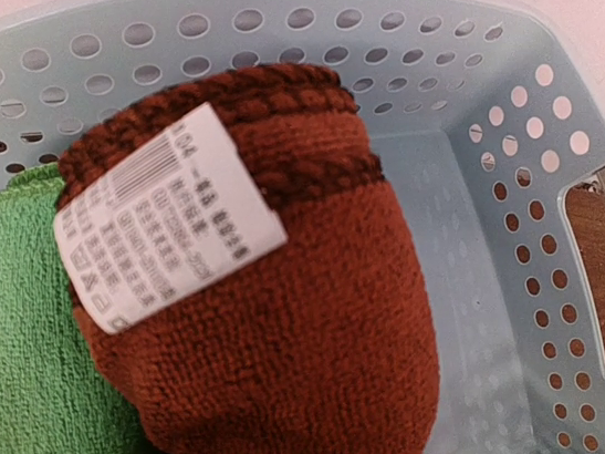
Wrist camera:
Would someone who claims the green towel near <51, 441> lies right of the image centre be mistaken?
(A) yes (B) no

A

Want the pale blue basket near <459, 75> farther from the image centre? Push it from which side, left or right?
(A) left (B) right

A

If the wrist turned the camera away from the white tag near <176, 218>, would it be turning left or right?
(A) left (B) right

B

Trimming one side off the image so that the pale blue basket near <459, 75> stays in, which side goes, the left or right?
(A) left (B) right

A

